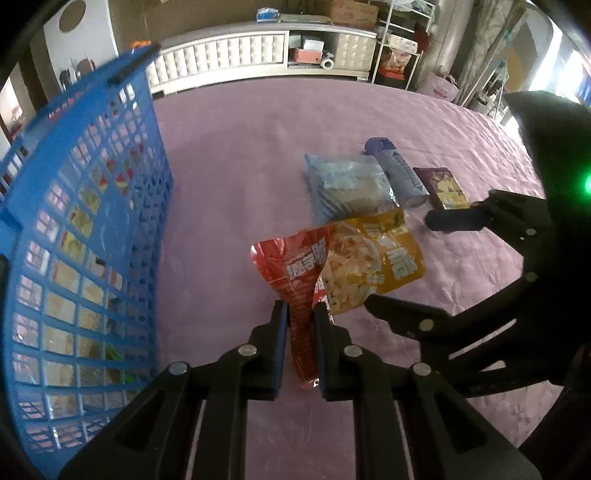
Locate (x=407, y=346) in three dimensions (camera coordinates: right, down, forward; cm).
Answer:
(7.5, 6.9, 13.4)

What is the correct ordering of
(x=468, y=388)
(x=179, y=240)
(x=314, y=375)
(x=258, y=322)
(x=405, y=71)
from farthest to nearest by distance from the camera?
(x=405, y=71) → (x=179, y=240) → (x=258, y=322) → (x=314, y=375) → (x=468, y=388)

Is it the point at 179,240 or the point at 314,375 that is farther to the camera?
the point at 179,240

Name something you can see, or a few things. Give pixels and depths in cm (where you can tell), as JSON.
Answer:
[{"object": "purple quilted cover", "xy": [240, 166], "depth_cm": 19.4}, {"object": "red snack pouch", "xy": [296, 270], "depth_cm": 12.3}, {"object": "blue mesh basket", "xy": [74, 229]}]

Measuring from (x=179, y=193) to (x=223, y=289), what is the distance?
99 millimetres

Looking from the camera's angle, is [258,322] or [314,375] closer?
[314,375]

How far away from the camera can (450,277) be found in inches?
6.30

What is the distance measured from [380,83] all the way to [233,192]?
1.63 m

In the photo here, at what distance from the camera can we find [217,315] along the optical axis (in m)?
0.14

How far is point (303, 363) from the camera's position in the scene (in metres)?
0.11

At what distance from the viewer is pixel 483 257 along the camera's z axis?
0.17 m

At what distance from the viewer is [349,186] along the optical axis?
0.564 ft

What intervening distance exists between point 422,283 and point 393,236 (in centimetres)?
4.4

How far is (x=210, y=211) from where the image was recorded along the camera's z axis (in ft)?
0.56

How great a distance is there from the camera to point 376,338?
136mm

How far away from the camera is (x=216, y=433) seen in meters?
0.04

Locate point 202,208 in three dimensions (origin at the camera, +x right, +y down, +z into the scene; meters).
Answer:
(-0.078, -0.032, 0.171)

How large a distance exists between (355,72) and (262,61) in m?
0.63
